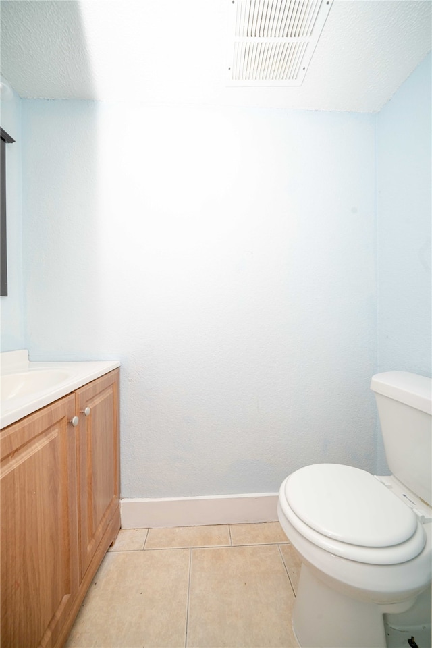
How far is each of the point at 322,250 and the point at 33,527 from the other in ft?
5.20

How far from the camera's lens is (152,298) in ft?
4.78

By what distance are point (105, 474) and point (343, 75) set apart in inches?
82.4

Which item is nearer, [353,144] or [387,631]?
[387,631]

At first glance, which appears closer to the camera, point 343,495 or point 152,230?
point 343,495

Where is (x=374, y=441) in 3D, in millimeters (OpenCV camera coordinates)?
(865, 641, 1533)

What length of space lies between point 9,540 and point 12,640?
0.73 ft

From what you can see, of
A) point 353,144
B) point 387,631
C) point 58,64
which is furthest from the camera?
point 353,144

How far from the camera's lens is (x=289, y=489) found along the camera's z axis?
95 centimetres

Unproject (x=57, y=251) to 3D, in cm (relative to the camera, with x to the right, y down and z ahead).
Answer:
(-80, -37, 143)

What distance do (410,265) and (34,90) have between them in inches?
77.8

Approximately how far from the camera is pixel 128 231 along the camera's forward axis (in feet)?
4.75

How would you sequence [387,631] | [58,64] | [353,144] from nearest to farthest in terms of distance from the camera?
1. [387,631]
2. [58,64]
3. [353,144]

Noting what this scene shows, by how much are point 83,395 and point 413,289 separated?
1467 millimetres

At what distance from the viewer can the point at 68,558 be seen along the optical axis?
0.88 m

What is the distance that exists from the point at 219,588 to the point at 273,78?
219 cm

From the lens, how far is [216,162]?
1465 millimetres

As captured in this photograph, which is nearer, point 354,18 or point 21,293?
point 354,18

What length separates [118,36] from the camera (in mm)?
1116

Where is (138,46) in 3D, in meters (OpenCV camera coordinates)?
(-0.32, -1.14, 1.16)

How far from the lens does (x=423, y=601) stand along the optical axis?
2.99ft

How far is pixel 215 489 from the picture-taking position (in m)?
1.48

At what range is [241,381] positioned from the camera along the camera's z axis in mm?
1487
